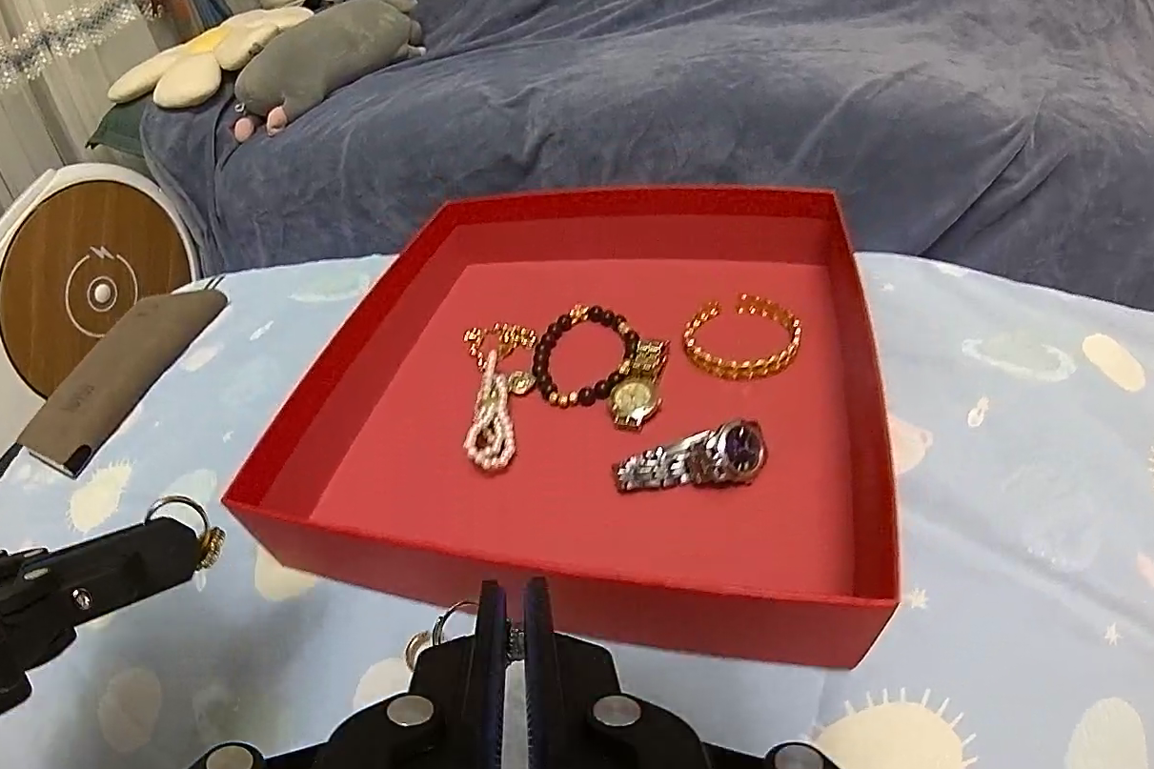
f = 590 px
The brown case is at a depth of 399mm.
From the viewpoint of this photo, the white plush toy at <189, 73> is 912mm away.
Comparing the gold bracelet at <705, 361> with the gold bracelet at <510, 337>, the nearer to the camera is the gold bracelet at <705, 361>.
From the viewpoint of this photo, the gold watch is 255mm away.
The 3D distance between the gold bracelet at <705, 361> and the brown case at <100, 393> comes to 453mm.
